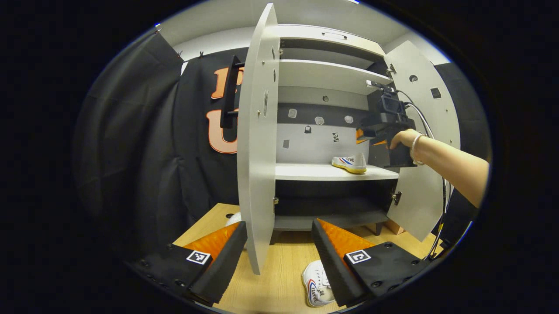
sensor-to-point column 174, row 143 distance: 710 mm
point column 220, row 141 depth estimate: 733 mm
point column 362, row 189 z distance from camera: 639 mm
straight-line distance point column 220, row 141 to point column 174, row 143: 348 mm
point column 319, row 128 depth from viewpoint: 621 mm
